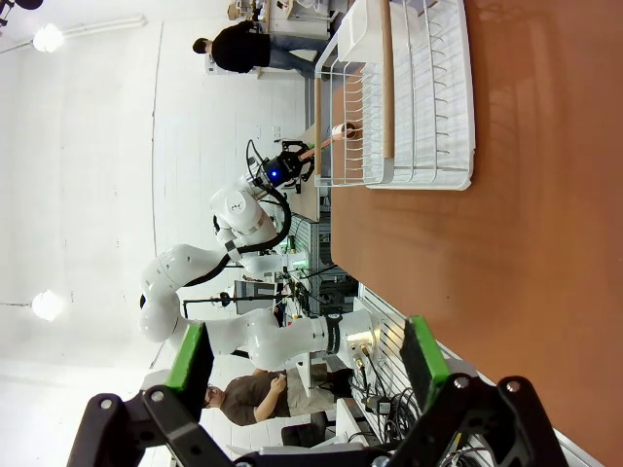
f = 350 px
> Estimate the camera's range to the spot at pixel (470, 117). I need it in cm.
45.2
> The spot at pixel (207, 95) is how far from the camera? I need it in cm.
358.5
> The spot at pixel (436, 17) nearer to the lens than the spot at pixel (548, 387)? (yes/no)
no
